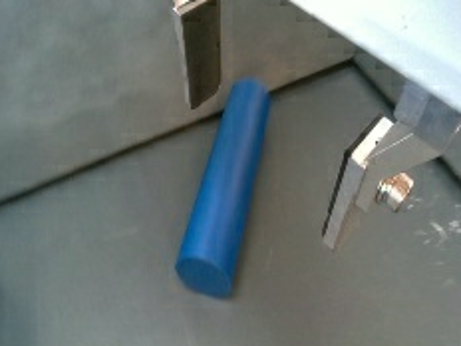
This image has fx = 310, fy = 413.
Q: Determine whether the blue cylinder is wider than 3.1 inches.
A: Nope
